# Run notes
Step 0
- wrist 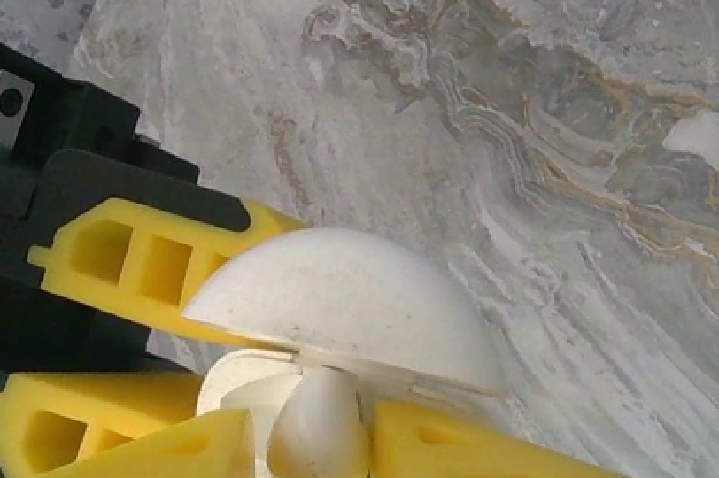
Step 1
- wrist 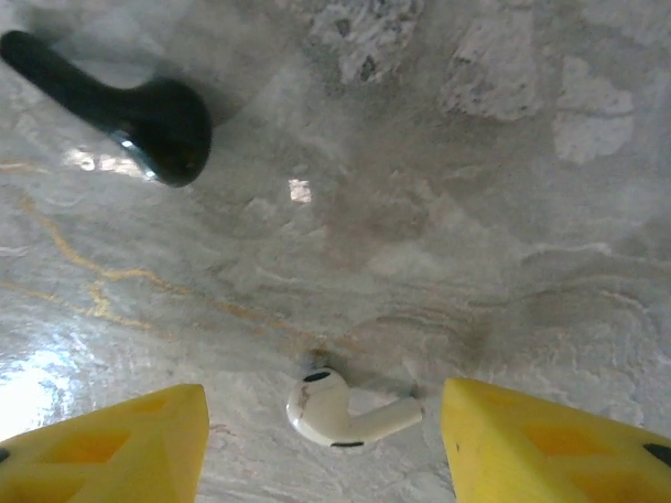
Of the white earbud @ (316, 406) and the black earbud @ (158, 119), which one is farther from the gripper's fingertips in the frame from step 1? black earbud
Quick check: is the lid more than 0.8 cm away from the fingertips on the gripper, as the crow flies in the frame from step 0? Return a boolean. true
